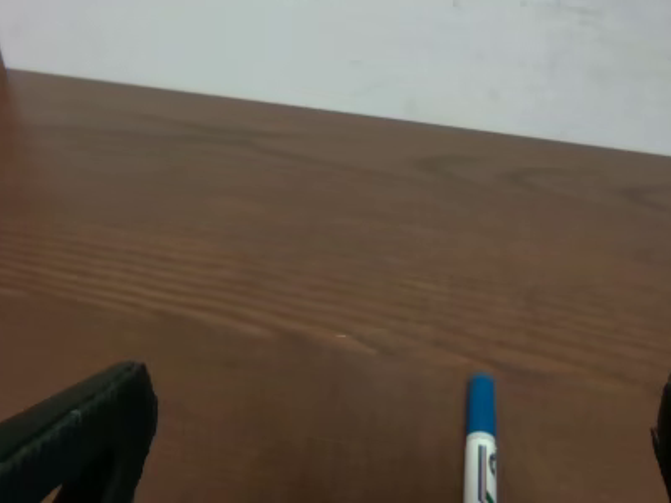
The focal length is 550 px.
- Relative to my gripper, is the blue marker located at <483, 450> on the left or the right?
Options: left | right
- right
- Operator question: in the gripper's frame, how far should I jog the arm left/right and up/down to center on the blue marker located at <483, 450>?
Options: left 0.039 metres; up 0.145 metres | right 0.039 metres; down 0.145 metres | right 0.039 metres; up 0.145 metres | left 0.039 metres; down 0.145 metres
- right 0.039 metres; down 0.145 metres
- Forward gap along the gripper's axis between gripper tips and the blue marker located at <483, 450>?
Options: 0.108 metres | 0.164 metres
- 0.108 metres
